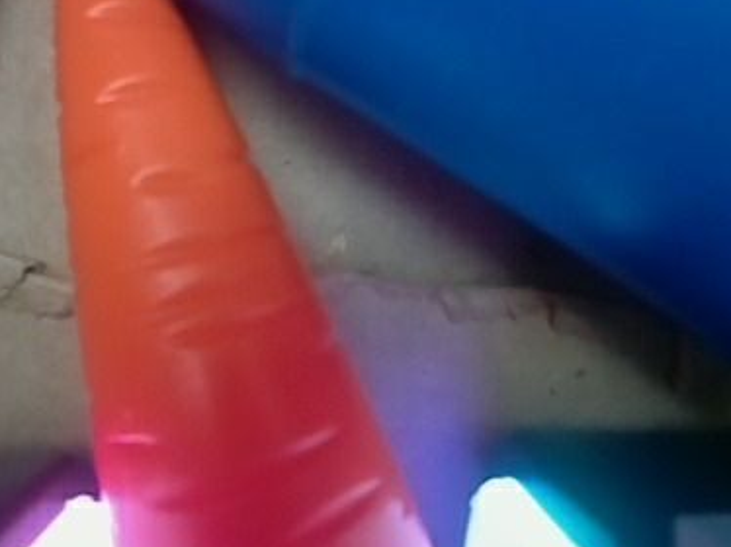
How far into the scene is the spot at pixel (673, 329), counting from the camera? In camera coordinates, the spot at pixel (673, 329) has a depth of 2.7 in.
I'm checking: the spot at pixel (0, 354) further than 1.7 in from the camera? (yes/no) Yes.
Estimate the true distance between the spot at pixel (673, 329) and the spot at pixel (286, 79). Measured point to point, the spot at pixel (673, 329) and the spot at pixel (286, 79) are 1.8 in apart.
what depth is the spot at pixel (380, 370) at The estimated depth of the spot at pixel (380, 370) from the camera is 2.5 in.
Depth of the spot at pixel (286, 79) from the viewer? Relative to the camera, the spot at pixel (286, 79) sits at a depth of 2.4 in.
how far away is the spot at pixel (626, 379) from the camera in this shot The distance between the lens and the spot at pixel (626, 379) is 2.7 in.
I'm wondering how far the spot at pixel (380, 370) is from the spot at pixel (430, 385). The distance from the spot at pixel (430, 385) to the spot at pixel (380, 370) is 0.2 in.
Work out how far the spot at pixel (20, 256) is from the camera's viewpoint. The spot at pixel (20, 256) sits 2.2 in from the camera.
